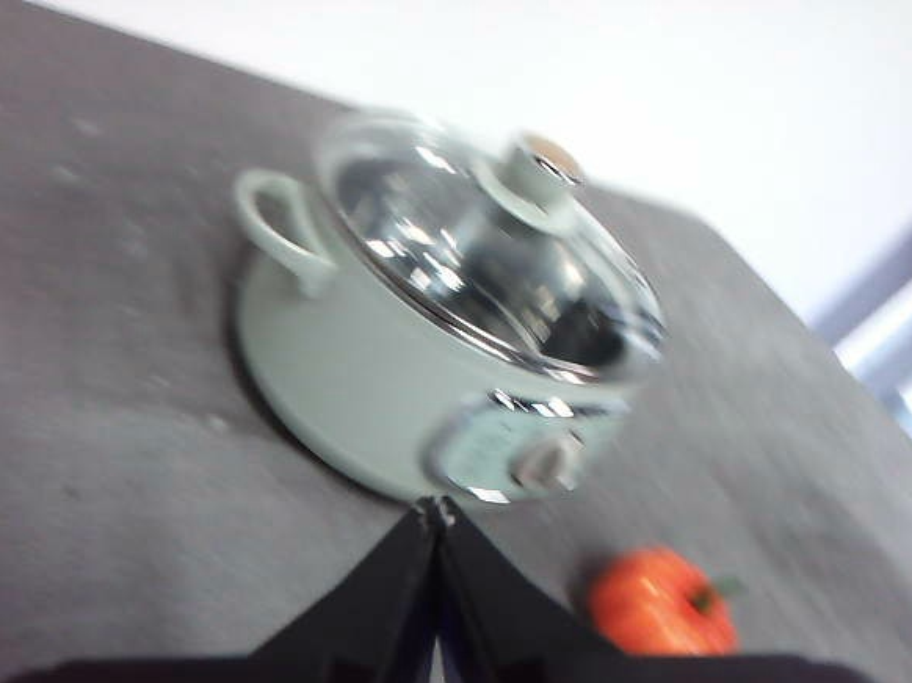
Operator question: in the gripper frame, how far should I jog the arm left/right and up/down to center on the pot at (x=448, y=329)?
right: 0.7 cm / down: 2.4 cm

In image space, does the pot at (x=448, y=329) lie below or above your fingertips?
above

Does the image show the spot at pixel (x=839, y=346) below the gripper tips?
no

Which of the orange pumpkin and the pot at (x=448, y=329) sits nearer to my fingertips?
the pot

